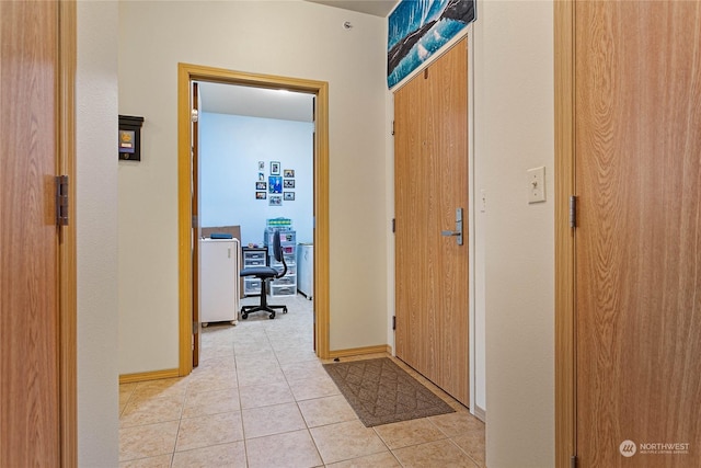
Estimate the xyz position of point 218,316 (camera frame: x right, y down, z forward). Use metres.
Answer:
(-1.40, 0.87, 3.77)

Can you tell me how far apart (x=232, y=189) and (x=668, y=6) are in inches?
214

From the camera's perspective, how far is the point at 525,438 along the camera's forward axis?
121 centimetres

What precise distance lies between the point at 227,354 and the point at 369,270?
1.35 meters

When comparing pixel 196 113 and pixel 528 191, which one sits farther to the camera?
pixel 196 113

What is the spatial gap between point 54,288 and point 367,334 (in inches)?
93.9

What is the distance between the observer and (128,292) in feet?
7.86

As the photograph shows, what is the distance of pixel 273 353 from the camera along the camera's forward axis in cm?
293

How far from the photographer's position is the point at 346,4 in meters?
2.81

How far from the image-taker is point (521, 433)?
48.0 inches

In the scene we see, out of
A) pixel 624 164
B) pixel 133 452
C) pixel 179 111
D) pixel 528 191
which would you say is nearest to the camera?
pixel 624 164

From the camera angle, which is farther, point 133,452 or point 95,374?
point 133,452

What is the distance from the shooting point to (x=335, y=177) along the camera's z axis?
2.83 m

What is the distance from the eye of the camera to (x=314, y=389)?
2.25 metres

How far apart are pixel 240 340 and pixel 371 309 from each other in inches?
50.8

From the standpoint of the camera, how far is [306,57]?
2773 millimetres

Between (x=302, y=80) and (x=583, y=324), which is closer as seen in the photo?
(x=583, y=324)

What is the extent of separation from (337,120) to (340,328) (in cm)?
166

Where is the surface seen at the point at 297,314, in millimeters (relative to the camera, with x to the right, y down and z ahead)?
(-650, 978, 4359)

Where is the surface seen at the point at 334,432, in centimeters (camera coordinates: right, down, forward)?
(-8, 98, 176)

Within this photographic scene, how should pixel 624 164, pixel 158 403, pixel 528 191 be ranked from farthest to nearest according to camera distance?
pixel 158 403
pixel 528 191
pixel 624 164

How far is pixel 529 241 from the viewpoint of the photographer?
118 centimetres

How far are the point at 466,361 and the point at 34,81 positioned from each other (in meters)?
2.09
